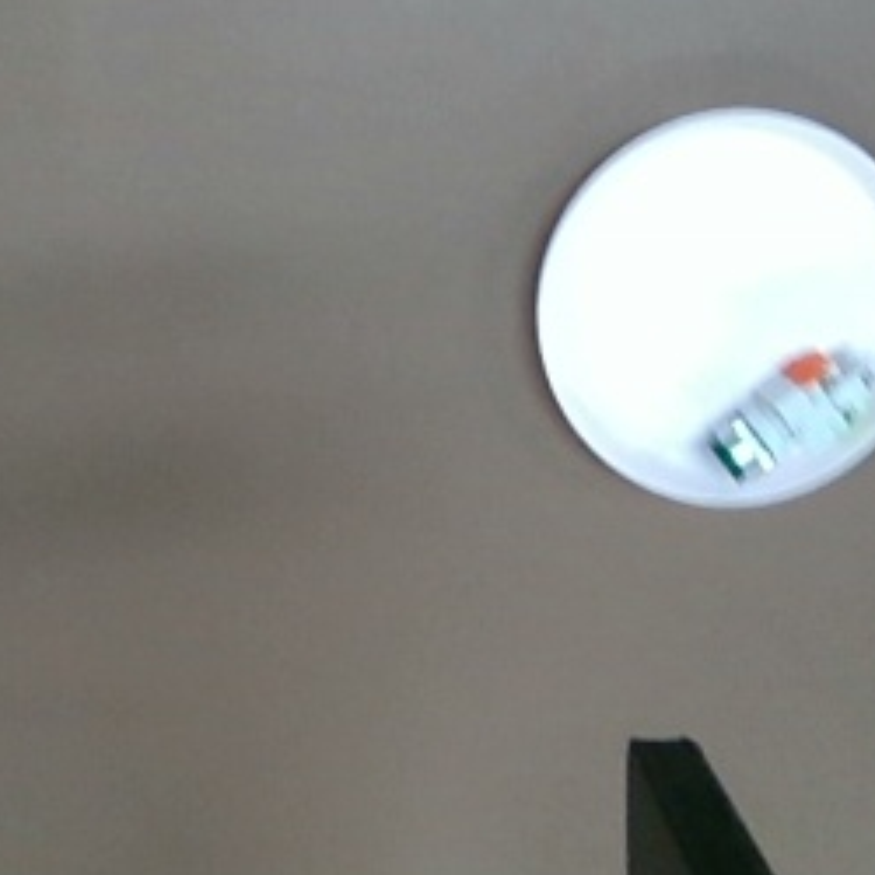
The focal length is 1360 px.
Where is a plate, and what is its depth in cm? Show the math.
Position in the image: (733, 309)
Endpoints: (736, 110), (736, 509)
Apparent size = 509 - 110 = 399 px
Actual size ≈ 18.8 cm
Distance = focal length * actual size / apparent size = 1360 * 18.8 / 399 = 64.1 cm
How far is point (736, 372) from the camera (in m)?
0.645
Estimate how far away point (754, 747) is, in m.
0.676
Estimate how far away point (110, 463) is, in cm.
65.6
